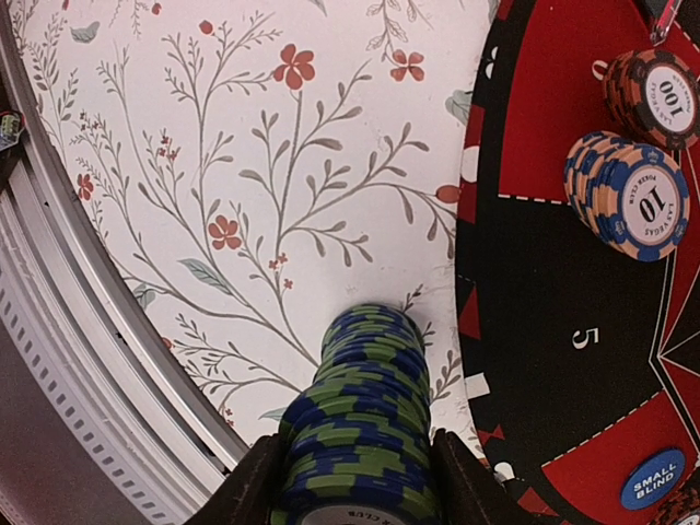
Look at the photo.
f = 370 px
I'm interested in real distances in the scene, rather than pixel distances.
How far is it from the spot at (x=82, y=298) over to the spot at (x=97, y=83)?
4.7 in
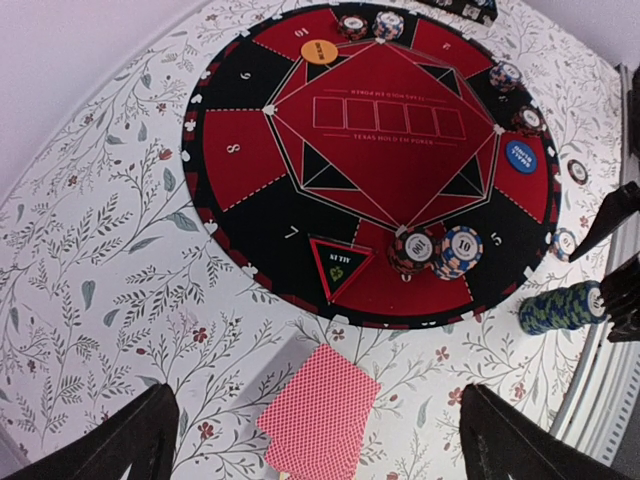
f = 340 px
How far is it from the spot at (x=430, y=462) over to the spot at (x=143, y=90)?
21.2 in
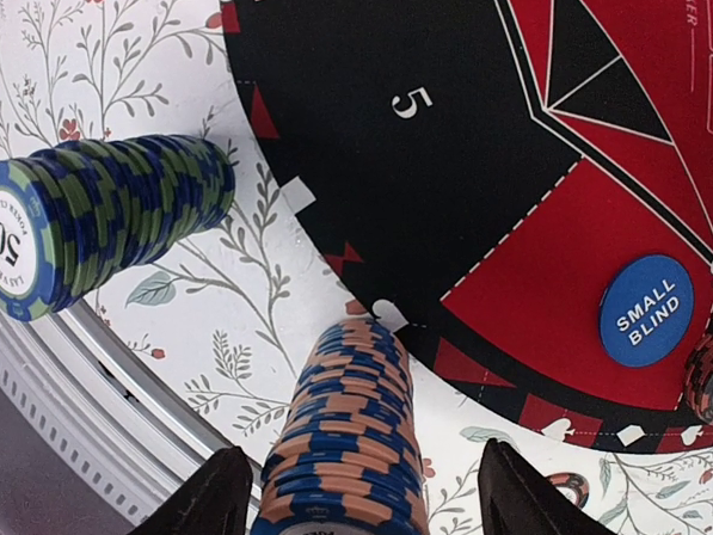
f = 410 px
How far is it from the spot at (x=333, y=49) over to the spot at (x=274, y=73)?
1.0 in
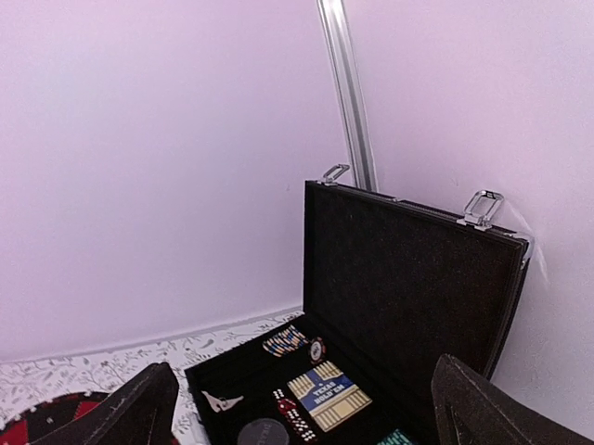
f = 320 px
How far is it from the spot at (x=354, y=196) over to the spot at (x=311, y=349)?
8.7 in
